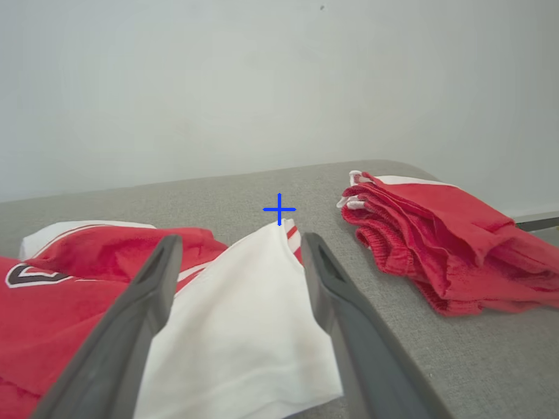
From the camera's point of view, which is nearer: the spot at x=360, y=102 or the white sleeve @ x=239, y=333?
The white sleeve @ x=239, y=333.
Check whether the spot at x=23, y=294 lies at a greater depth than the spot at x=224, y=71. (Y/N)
N.
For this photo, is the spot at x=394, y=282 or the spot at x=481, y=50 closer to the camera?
The spot at x=394, y=282.
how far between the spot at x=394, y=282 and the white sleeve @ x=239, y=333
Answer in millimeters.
About 148 mm.
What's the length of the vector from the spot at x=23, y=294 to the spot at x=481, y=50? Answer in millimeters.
About 750 mm.
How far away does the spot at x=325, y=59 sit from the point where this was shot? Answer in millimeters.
About 537 mm.
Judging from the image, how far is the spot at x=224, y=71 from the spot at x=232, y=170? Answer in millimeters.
About 175 mm.
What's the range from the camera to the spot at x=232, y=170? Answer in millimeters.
About 594 mm.
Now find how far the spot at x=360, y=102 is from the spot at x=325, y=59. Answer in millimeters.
About 103 mm.
